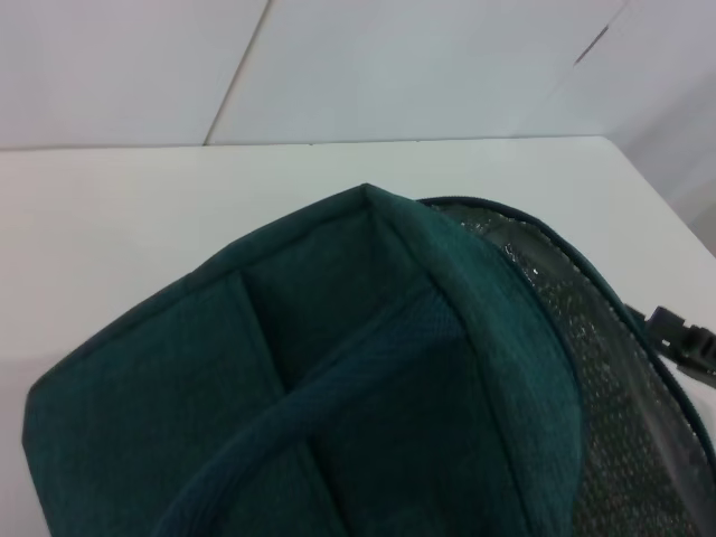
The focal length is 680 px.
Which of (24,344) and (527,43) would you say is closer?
(24,344)

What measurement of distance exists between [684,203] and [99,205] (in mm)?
1427

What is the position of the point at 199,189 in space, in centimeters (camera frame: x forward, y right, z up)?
(46.9, -10.4, 5.7)

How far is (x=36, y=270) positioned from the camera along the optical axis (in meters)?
0.37

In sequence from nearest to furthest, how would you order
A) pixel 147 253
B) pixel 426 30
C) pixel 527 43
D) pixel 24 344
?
pixel 24 344 < pixel 147 253 < pixel 426 30 < pixel 527 43

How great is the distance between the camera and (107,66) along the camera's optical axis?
1.286 feet

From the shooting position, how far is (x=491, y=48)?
58.2cm

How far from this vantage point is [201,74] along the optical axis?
435 millimetres

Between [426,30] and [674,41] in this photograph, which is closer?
[426,30]

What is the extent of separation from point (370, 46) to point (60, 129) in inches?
8.67

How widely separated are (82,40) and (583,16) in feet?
1.45

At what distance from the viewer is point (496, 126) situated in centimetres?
71.2

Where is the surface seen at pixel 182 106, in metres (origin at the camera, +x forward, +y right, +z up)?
(0.451, -0.111, 0.109)

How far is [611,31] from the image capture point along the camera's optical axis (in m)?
0.67

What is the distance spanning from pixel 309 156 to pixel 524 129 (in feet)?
1.00

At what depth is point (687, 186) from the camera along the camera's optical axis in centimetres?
140.9

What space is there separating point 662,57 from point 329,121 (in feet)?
1.50

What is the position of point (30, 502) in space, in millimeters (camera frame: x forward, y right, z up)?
(300, -140, -101)

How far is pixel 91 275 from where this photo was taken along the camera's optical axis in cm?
38.5

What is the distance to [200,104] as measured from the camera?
458 mm

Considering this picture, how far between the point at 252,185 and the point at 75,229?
0.458ft

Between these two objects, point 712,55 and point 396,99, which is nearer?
point 396,99

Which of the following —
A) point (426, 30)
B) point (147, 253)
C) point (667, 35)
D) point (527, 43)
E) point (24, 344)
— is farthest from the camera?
point (667, 35)
